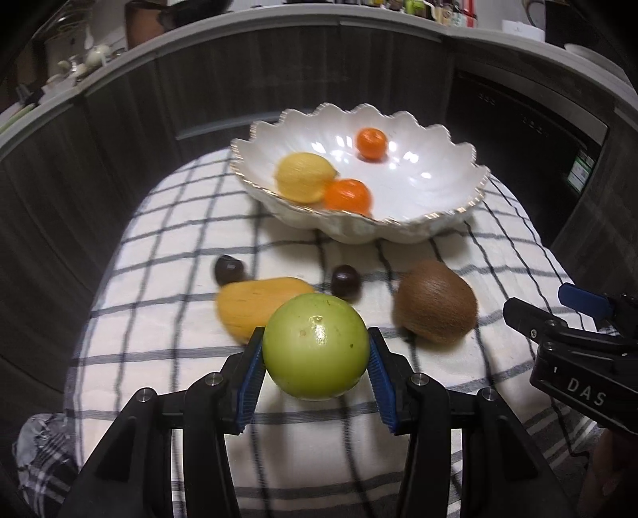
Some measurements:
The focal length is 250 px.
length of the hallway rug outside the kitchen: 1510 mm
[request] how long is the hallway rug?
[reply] 1510 mm
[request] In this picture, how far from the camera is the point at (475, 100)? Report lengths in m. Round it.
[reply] 0.50
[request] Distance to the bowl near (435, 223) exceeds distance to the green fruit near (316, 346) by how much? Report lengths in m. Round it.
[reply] 0.08
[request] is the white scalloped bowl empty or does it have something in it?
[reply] it has some fruit in it
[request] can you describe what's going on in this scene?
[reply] a black gripper with blue pads is holding a round fruit over a table with a checkered cloth. more fruit is lying on the cloth, and behind it there's a white scalloped bowl with a few pieces of fruit in it. dark kitchen cabinets and a light countertop curve around the background.
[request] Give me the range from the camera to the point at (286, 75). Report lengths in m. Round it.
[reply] 0.59
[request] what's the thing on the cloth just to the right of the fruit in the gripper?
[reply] it's a brown, fuzzy, roundish fruit that looks like a kiwi.
